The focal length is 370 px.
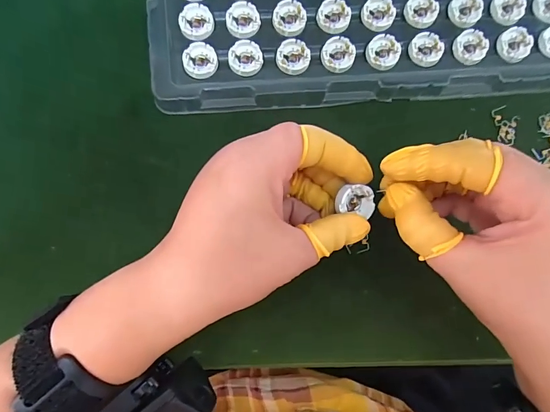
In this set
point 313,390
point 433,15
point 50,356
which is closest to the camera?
point 50,356

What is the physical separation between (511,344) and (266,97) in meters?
0.20

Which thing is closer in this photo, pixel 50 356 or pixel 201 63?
pixel 50 356

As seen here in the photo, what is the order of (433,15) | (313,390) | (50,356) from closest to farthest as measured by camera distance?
(50,356)
(313,390)
(433,15)

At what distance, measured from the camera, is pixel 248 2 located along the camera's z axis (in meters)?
0.25

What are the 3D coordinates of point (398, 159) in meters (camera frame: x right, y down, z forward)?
(0.061, -0.023, 0.183)

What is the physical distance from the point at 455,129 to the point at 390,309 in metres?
0.14

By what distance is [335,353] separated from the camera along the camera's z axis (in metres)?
0.25

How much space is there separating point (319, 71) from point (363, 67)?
3.2 cm

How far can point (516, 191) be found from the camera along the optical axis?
15.8 cm

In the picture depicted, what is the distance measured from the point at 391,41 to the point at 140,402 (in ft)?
0.88

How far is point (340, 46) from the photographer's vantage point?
0.25 meters

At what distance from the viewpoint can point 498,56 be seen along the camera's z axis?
0.27 metres

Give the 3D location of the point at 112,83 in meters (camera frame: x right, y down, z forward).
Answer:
(-0.112, -0.085, 0.256)

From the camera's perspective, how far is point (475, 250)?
0.560 ft

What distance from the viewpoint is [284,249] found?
6.90 inches

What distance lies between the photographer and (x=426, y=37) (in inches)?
10.20

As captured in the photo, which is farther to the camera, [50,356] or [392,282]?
[392,282]

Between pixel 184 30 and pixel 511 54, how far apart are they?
229 mm

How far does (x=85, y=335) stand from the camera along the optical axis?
0.16 m

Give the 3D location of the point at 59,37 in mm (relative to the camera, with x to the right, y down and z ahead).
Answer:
(-147, -115, 253)

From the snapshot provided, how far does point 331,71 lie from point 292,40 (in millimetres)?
33
